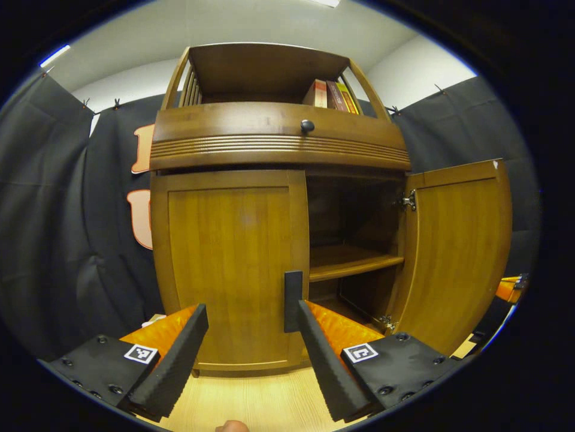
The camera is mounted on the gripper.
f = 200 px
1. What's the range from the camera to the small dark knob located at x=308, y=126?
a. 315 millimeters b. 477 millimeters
a
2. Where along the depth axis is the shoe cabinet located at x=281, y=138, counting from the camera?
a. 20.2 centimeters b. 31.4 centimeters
b
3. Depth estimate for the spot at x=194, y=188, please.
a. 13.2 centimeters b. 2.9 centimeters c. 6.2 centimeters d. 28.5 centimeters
d
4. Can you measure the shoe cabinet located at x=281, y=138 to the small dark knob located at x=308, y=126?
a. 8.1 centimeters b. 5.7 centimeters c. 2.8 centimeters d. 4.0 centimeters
b
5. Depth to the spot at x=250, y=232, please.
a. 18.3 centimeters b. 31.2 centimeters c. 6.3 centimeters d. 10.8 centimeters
b
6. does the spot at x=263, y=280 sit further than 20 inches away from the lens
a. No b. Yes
a
